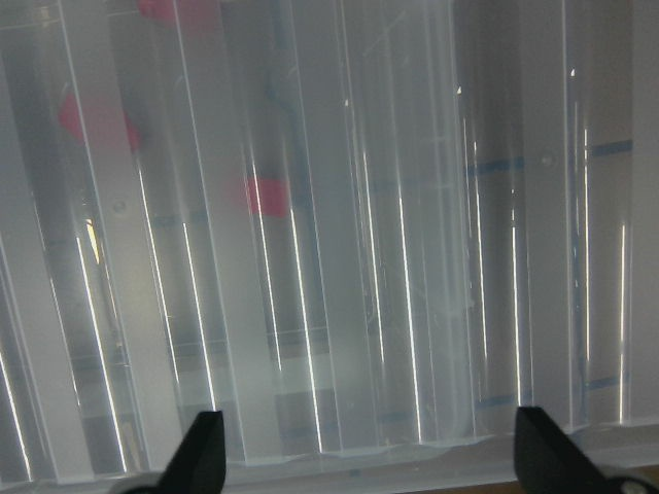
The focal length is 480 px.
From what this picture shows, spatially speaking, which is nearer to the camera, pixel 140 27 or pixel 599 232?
pixel 140 27

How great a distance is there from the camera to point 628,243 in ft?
1.532

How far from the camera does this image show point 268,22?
0.414 m

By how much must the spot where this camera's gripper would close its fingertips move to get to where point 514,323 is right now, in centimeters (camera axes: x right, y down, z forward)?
(16.8, 2.0, 31.8)

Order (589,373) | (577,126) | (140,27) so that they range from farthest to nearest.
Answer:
1. (589,373)
2. (577,126)
3. (140,27)

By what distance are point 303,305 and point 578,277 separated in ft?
0.897

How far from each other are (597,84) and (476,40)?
0.400ft

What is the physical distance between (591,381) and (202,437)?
0.482m

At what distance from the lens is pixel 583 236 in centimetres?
46.4

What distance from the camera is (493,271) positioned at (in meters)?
0.467

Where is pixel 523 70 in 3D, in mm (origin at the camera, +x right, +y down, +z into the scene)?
(171, -158, 434)

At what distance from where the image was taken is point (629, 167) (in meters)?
0.453

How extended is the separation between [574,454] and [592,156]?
0.405m

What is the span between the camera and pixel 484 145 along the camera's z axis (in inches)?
17.51

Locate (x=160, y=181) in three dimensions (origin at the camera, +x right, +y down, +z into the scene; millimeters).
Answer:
(-161, -57, 435)

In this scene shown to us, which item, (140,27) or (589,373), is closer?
(140,27)

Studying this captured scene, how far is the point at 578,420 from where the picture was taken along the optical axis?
1.639 feet

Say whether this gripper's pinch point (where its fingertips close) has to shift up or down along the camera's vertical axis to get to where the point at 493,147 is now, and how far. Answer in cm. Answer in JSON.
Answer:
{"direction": "up", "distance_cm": 15.0}

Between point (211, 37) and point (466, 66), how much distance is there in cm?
22.9

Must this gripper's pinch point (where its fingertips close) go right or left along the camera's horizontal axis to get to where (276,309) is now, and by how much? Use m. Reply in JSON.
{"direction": "left", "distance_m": 0.068}

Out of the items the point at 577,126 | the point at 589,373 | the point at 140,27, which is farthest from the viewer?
the point at 589,373

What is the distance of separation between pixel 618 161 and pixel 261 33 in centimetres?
35.2

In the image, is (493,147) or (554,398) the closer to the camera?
(493,147)

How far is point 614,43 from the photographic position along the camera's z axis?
43.2 cm

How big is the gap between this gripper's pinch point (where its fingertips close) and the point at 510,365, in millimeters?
372

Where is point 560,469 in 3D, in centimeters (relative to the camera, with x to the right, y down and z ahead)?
(5.5, 5.5, 11.6)

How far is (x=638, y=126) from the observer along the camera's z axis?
44.7 centimetres
